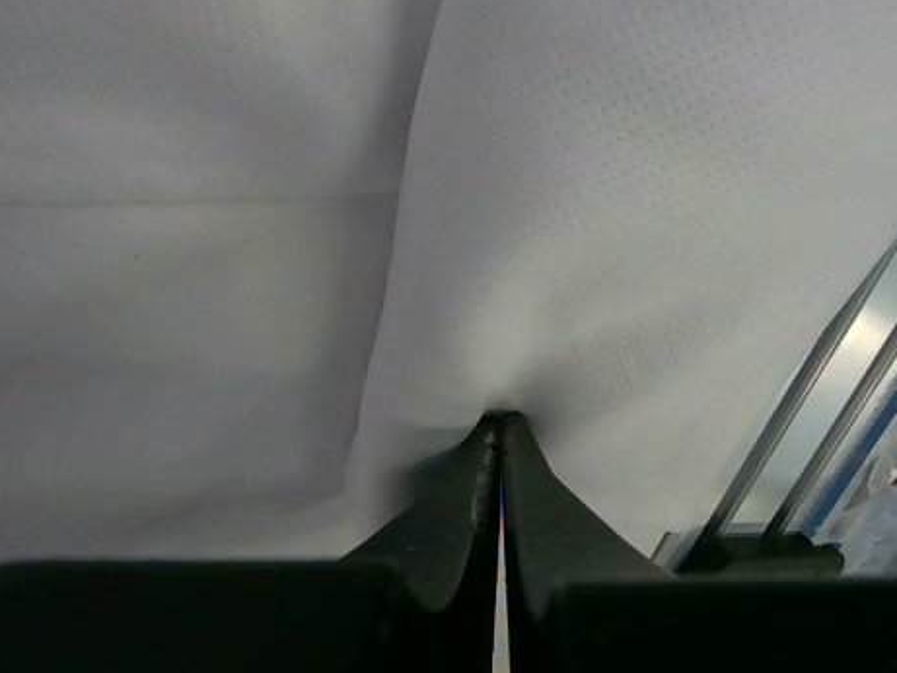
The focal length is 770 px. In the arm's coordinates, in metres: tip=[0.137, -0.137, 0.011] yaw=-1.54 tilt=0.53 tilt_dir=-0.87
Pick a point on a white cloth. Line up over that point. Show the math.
White cloth: pixel (701, 78)
Going straight down, the gripper lands at: (477, 406)
Offset right in the picture ≈ 0.020 m
Offset up in the picture ≈ 0.070 m
Picture right, in the arm's axes = (cos(yaw), sin(yaw)) = (cos(-1.54), sin(-1.54)) = (0.031, -1.000)
Picture up, in the arm's axes = (-sin(yaw), cos(yaw)) = (1.000, 0.031)
Move = offset right × picture right + offset up × picture up = 0.020 × (0.031, -1.000) + 0.070 × (1.000, 0.031) = (0.071, -0.018) m
New position = tip + move = (0.137, -0.137) + (0.071, -0.018) = (0.208, -0.155) m
Length of the move = √(0.071² + (-0.018)²) = 0.073 m
Lined up already (within 0.02 m)? 0.073 ≥ 0.02, so no
